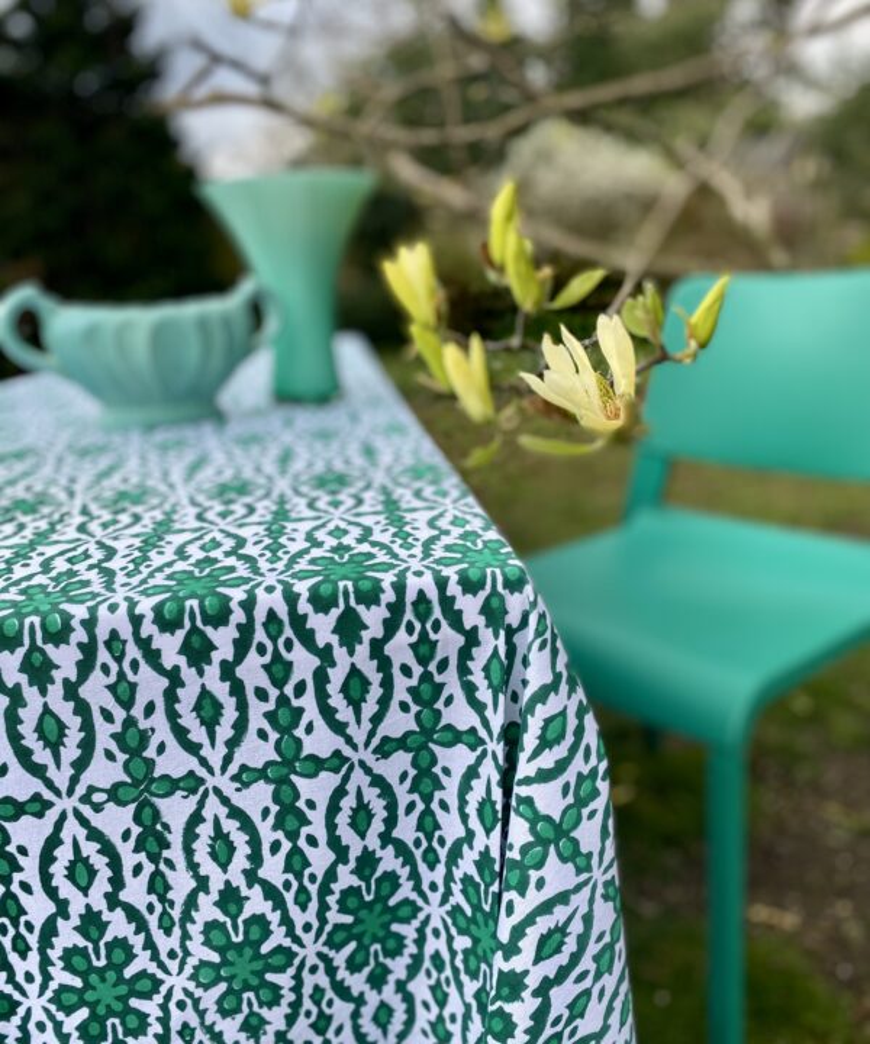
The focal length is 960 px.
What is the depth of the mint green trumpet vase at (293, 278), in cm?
113.3
